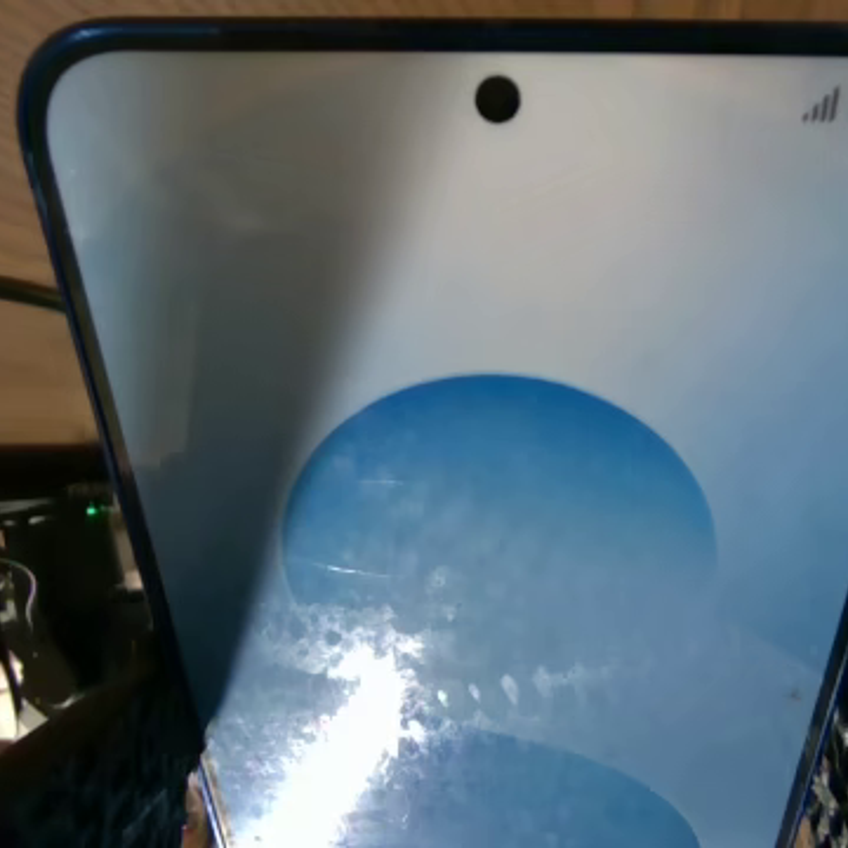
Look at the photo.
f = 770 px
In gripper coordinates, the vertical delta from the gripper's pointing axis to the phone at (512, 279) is 55 mm up.
